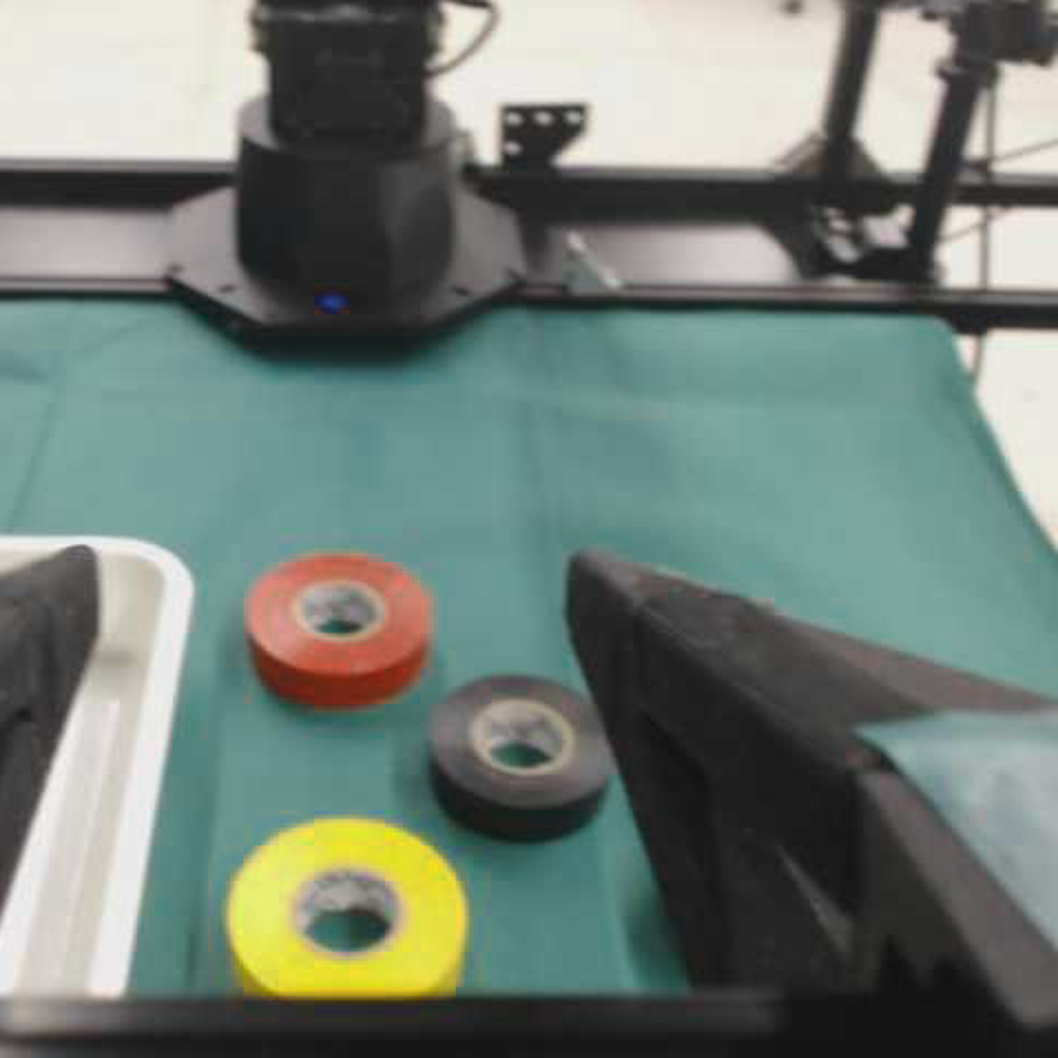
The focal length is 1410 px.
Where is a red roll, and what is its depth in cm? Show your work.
Pixel: (339, 671)
Edge pixels: (246, 630), (430, 630)
Span in pixels = 430 − 246 = 184 px
True span ≈ 7.3 cm
Distance from the camera = focal length × true span / span in pixels = 1410 × 7.3 / 184 = 55.9 cm
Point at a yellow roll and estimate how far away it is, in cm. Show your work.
Pixel: (284, 882)
Edge pixels: (226, 907), (468, 907)
Span in pixels = 468 − 226 = 242 px
True span ≈ 7.7 cm
Distance from the camera = focal length × true span / span in pixels = 1410 × 7.7 / 242 = 44.9 cm
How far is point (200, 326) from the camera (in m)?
0.789
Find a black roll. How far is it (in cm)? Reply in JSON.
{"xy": [521, 802], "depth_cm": 48.3}
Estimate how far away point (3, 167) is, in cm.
94.9
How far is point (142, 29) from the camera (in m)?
3.182
